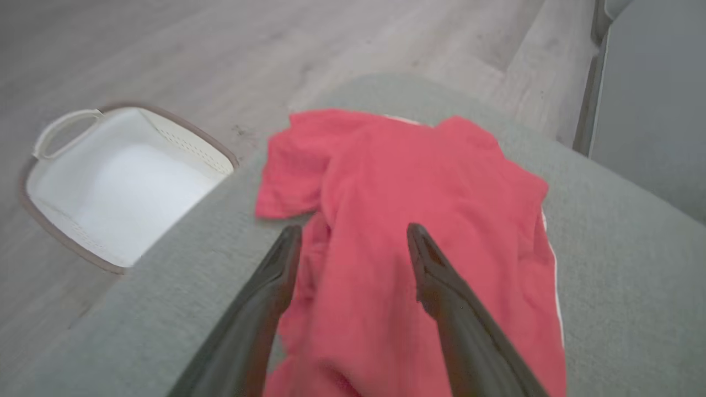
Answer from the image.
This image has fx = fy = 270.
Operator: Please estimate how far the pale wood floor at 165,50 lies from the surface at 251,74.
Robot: around 26.4 centimetres
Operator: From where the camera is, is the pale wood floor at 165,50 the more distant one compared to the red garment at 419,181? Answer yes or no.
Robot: yes
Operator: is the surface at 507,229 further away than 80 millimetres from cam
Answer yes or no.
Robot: yes
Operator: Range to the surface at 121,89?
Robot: around 67.9 centimetres
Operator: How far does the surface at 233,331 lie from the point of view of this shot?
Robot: around 6.4 centimetres
